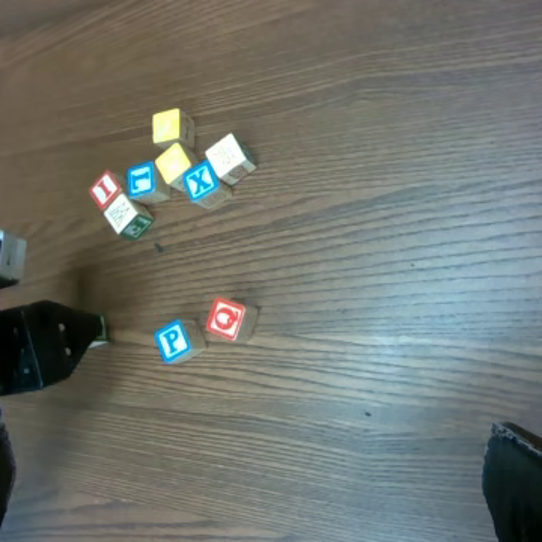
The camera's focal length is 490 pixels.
[request] Laying a cloth over one half of the frame, left or right, which half leaves the cube at x=148, y=188 covered?
[reply] left
[request] In a left-to-right mirrored copy of this picture, which half holds the cube at x=148, y=188: right or left?
[reply] right
[request] Moving your eyes downward from the top of the picture, which do you hit first: the cube at x=148, y=188 or the block at x=181, y=344?
[reply] the cube
